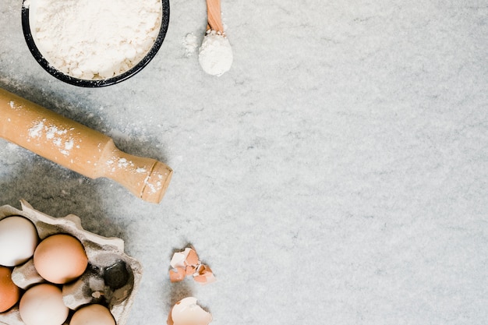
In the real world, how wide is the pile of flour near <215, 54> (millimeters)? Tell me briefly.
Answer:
I'd say 30mm.
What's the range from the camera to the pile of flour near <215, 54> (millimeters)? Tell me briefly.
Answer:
Maybe 605mm.
